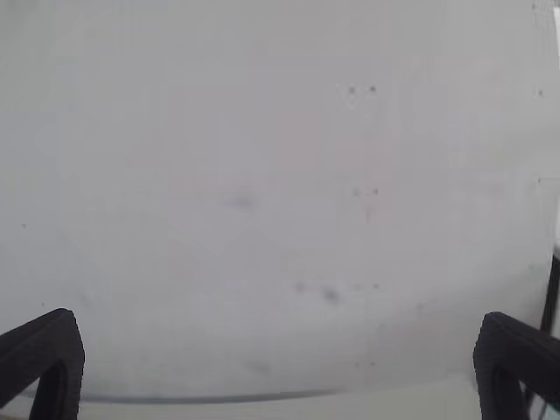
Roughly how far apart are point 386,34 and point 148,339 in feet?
1.274

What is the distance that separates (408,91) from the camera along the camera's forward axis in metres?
0.413

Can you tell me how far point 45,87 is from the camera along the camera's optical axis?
38.5 cm

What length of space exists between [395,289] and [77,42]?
39.9cm

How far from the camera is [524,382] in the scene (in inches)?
2.93

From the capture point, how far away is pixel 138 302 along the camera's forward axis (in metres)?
0.471

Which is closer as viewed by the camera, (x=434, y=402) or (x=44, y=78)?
(x=44, y=78)

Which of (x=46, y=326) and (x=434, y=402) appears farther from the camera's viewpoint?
(x=434, y=402)

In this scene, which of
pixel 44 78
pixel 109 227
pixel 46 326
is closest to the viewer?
pixel 46 326

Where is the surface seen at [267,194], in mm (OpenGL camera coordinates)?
(-17, 24, -440)

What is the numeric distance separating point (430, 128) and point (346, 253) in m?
0.146

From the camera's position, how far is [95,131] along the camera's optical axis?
0.406 meters

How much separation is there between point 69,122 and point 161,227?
13.6 centimetres

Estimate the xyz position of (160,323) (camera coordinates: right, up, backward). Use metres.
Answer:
(-0.132, -0.107, -0.481)

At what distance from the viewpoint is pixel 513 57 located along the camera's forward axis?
403 mm

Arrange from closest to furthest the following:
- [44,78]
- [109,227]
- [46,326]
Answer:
[46,326] → [44,78] → [109,227]

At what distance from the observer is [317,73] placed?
40.2 centimetres

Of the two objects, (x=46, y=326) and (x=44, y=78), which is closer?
(x=46, y=326)

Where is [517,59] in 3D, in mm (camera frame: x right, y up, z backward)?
(231, 161, -404)

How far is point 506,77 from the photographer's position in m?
0.410

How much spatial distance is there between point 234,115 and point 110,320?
25.4cm

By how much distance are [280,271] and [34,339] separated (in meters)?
0.395

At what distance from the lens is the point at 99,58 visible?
0.381 meters
